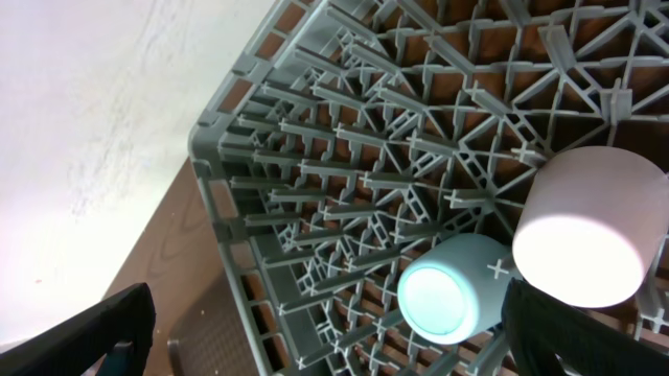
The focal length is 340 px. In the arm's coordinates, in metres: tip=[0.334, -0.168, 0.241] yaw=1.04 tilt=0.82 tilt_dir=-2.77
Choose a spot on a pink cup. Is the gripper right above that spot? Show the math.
Pink cup: at (593, 225)
Spot straight below the gripper: (521, 239)
Error right in the image ~ 0.053 m
Error up in the image ~ 0.021 m
Image right, in the arm's axes = (cos(yaw), sin(yaw)) = (cos(1.04), sin(1.04)) = (0.506, 0.862)
Image up, in the arm's axes = (-sin(yaw), cos(yaw)) = (-0.862, 0.506)
Move = error right * image right + error up * image up = 0.053 * (0.506, 0.862) + 0.021 * (-0.862, 0.506) = (0.009, 0.056) m
Target = tip + move = (0.334, -0.168) + (0.009, 0.056) = (0.343, -0.112) m
Length of the move = sqrt(0.009**2 + 0.056**2) = 0.057 m
Lined up (within 0.02 m)? 0.057 >= 0.02, so no
